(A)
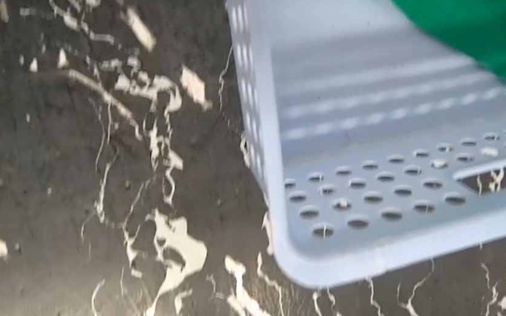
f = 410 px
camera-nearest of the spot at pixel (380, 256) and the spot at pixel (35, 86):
spot at pixel (380, 256)
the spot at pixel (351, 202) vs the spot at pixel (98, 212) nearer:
spot at pixel (351, 202)
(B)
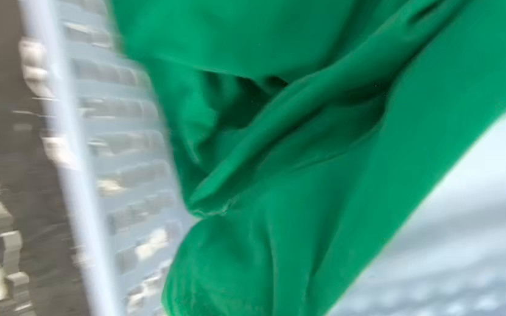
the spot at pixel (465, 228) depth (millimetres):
203
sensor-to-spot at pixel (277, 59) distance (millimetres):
177
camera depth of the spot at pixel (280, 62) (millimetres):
177
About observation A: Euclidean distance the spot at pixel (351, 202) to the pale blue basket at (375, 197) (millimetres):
13
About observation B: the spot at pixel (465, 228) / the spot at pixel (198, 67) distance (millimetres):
151
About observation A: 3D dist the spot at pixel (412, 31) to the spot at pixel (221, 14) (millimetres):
105
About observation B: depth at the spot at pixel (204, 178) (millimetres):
205
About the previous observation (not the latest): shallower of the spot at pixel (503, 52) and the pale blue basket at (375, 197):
pale blue basket at (375, 197)
